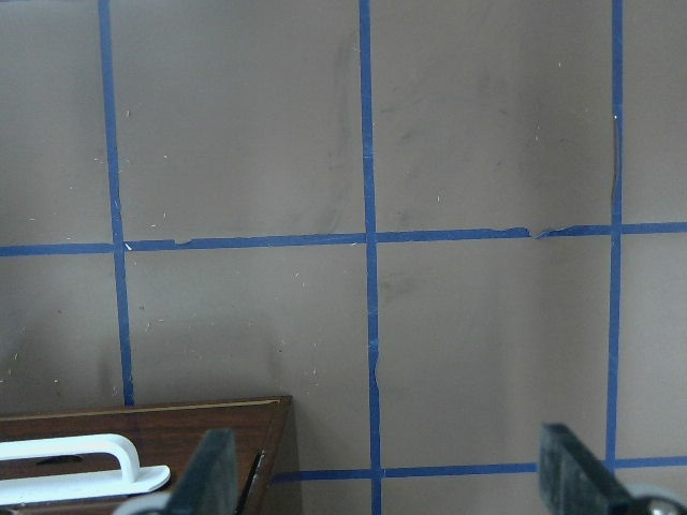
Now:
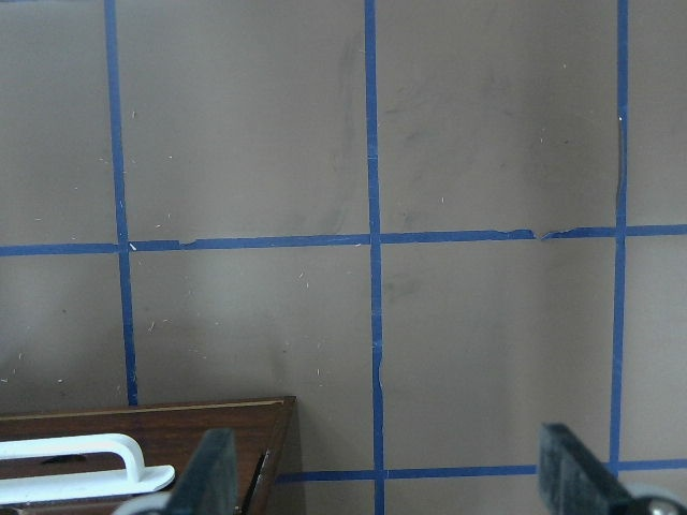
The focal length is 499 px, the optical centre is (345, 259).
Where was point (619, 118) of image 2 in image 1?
[614, 116]
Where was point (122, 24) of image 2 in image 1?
[116, 23]
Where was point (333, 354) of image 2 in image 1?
[329, 353]
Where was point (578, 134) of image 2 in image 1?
[573, 132]
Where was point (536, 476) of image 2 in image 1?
[535, 476]
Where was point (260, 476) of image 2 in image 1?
[255, 476]
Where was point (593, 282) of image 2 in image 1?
[588, 280]
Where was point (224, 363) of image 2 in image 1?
[220, 362]
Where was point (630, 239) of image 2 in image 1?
[626, 237]
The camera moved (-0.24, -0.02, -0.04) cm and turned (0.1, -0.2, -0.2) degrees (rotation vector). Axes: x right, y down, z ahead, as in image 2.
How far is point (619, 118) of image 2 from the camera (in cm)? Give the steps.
In image 1: (614, 116)
Lens distortion: small
Corrected for the turn = (614, 116) rotated by (-0.1, 0.2, 0.2) degrees = (617, 118)
Parallax in x = 617 - 619 = -2 px, too small to triangulate
Estimated depth: about 47.9 cm
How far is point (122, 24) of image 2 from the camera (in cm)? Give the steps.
In image 1: (116, 23)
Lens distortion: small
Corrected for the turn = (116, 23) rotated by (-0.1, 0.2, 0.2) degrees = (119, 24)
Parallax in x = 119 - 122 = -3 px, too small to triangulate
Estimated depth: about 46.7 cm
